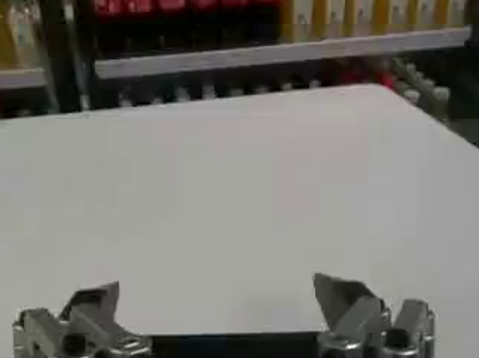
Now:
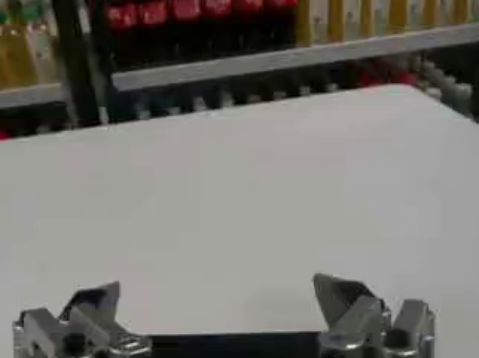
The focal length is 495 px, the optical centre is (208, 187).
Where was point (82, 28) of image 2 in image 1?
[65, 14]
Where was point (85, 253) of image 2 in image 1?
[53, 236]
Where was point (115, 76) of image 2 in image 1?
[97, 64]
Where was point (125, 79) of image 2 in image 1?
[108, 67]
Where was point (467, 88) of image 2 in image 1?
[445, 91]
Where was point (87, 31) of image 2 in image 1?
[70, 17]
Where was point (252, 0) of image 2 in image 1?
out of view
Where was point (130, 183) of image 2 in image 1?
[102, 170]
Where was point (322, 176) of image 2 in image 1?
[290, 170]
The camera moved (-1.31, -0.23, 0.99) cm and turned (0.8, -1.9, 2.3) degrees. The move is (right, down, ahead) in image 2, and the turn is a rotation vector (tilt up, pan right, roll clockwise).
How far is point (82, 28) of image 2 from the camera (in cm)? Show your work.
In image 1: (65, 14)
Lens distortion: small
With the camera's turn undone = (65, 14) rotated by (-0.8, 1.9, -2.3) degrees = (77, 29)
Shift in x = 77 − 82 = -5 px, too small to triangulate
Estimated depth ≈ 97.5 cm
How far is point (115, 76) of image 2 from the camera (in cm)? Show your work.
In image 1: (97, 64)
Lens distortion: small
With the camera's turn undone = (97, 64) rotated by (-0.8, 1.9, -2.3) degrees = (110, 76)
Shift in x = 110 − 115 = -5 px, too small to triangulate
Estimated depth ≈ 108.3 cm
